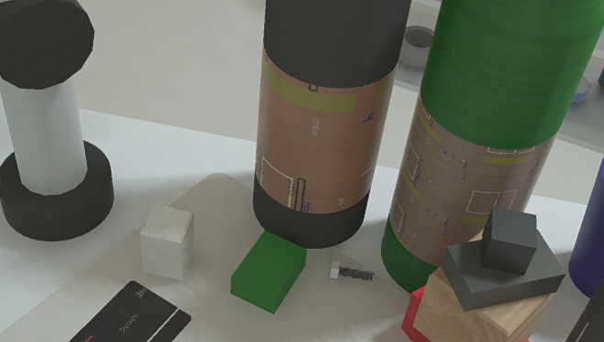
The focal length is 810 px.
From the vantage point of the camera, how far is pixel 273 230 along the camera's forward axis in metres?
0.600

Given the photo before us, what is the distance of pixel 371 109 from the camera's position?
1.685 feet

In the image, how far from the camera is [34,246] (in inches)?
22.94

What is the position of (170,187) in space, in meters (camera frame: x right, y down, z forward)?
(-0.103, 0.013, 0.634)

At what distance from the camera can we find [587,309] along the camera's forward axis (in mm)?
464

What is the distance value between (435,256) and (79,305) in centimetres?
24.3

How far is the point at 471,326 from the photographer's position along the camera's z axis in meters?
0.466

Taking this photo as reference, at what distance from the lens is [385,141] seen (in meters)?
1.855

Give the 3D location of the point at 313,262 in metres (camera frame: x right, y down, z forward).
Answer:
(0.009, 0.067, 0.591)

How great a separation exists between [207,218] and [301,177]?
0.100 metres

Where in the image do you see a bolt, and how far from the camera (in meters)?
[348, 272], 0.576 meters

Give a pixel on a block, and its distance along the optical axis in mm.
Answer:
[268, 272], 558 mm

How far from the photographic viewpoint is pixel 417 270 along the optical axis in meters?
0.563

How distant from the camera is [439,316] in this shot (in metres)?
0.483

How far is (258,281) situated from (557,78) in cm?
23.9

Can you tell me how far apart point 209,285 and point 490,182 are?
209mm
